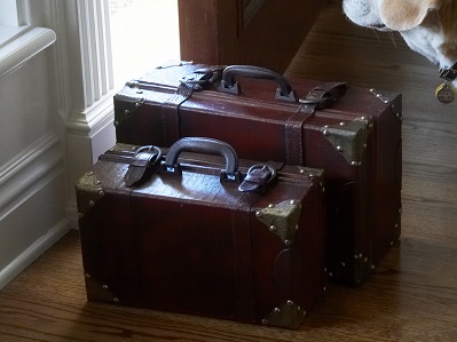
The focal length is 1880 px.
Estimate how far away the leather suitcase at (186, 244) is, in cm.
253.1
